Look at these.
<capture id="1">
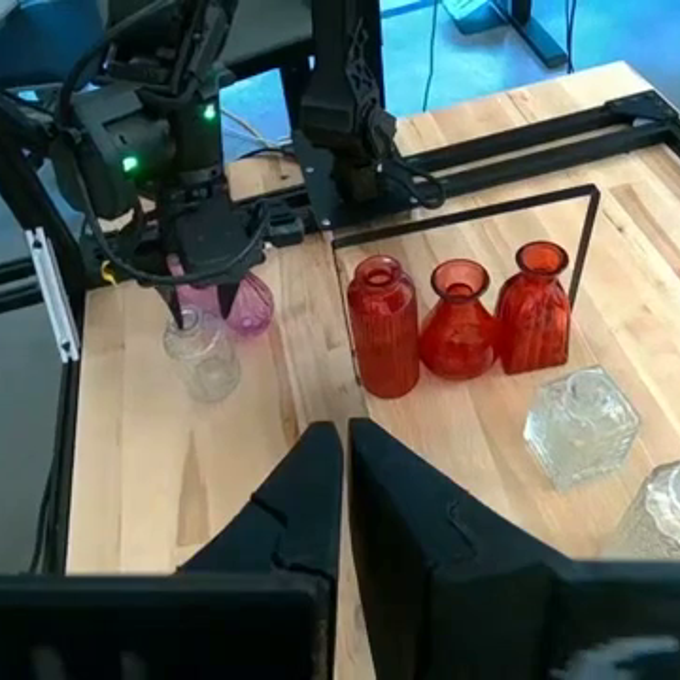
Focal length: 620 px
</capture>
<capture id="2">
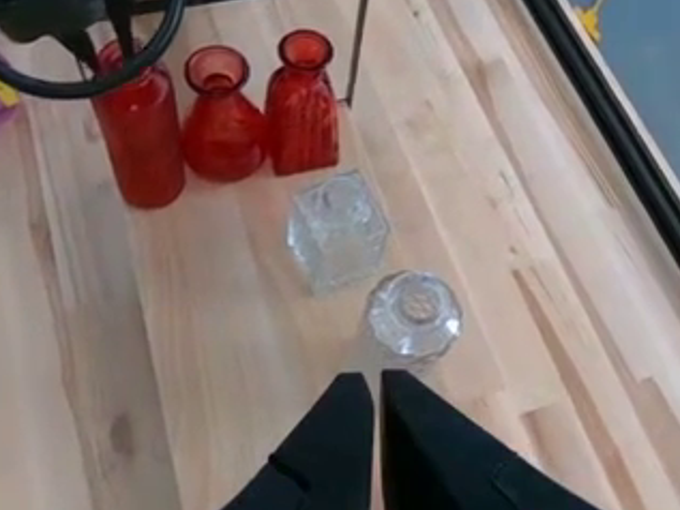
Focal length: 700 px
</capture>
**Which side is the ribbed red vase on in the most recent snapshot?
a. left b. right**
a. left

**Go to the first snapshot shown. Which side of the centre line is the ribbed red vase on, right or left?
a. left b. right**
b. right

